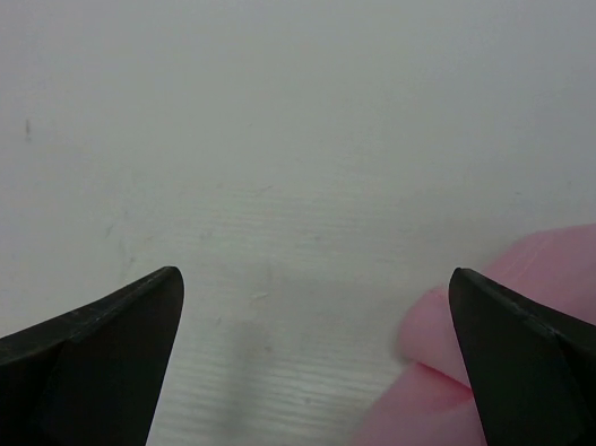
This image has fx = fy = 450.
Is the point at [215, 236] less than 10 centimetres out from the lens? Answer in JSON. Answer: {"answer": false}
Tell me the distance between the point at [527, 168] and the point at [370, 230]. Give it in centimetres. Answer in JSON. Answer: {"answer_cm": 8.8}
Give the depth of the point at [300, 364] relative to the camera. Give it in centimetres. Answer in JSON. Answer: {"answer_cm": 18.9}
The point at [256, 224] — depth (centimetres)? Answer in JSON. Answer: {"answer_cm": 22.0}
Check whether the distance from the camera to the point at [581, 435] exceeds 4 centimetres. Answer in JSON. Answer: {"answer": true}
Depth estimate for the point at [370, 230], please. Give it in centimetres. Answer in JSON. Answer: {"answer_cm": 21.3}
